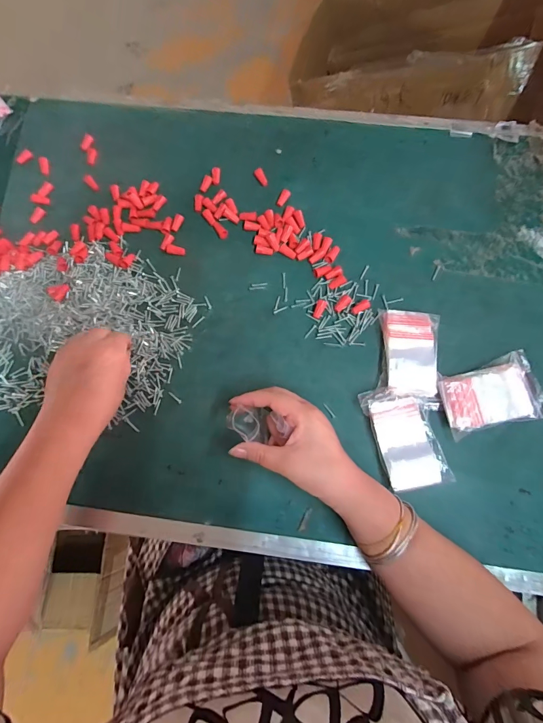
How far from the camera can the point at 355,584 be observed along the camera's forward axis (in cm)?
47.1

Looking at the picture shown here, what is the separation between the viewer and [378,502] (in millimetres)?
341

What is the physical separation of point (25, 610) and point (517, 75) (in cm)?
117.8

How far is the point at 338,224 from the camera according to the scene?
47.9 centimetres

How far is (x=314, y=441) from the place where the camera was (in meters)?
0.337

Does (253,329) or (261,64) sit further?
(261,64)

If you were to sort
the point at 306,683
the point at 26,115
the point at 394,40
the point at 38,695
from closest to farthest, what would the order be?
the point at 306,683, the point at 26,115, the point at 38,695, the point at 394,40

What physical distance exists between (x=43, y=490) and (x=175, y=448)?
132mm

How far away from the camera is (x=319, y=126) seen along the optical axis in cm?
52.9

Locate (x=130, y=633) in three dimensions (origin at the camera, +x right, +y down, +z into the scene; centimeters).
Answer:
(-16.2, 31.3, 42.8)

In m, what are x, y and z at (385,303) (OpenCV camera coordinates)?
(0.140, -0.072, 0.447)

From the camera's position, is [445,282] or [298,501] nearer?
[298,501]

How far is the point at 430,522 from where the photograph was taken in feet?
1.247

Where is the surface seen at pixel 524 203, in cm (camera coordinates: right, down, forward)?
(34.1, -21.3, 48.7)

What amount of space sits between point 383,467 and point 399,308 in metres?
0.189

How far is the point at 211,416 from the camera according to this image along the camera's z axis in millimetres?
420

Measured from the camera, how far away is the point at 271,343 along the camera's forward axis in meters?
0.439

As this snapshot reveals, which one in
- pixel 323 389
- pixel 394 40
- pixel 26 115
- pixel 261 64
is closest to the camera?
pixel 323 389

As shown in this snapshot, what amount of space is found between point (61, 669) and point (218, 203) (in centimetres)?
126.8

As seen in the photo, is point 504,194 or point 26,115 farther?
point 26,115

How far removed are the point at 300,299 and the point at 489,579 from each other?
337mm

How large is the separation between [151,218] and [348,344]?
1.030 feet

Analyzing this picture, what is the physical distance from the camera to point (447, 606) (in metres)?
0.310
